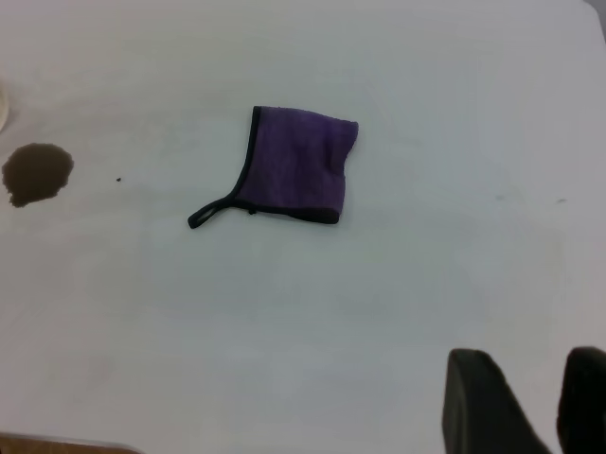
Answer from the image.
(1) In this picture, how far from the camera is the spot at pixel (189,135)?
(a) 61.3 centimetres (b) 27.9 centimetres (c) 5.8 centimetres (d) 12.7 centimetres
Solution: a
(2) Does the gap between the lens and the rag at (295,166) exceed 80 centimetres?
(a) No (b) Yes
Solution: a
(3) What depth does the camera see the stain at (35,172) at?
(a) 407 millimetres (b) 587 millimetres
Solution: b
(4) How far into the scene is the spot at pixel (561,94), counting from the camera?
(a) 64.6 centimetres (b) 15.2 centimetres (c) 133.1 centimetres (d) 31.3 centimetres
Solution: a
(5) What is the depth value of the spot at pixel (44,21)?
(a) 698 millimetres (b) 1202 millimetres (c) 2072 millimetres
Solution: a
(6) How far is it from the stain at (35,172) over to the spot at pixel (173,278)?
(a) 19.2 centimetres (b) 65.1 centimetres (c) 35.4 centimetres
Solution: a
